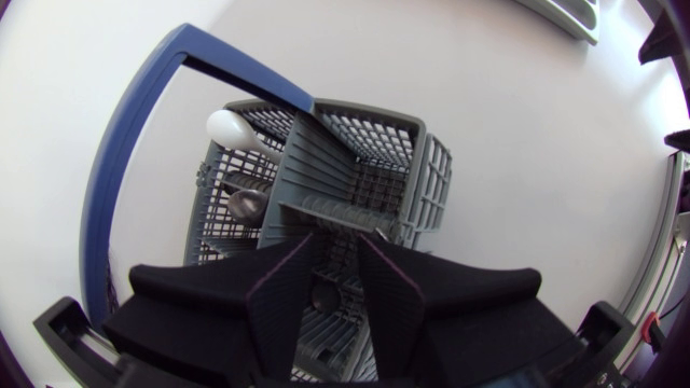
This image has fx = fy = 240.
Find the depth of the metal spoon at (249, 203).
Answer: 15.2 centimetres.
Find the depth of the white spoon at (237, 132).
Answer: 16.5 centimetres.
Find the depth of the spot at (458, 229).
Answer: 19.5 centimetres.
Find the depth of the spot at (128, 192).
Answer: 49.2 centimetres.
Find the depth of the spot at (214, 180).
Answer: 17.2 centimetres.
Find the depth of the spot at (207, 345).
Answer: 3.0 centimetres.
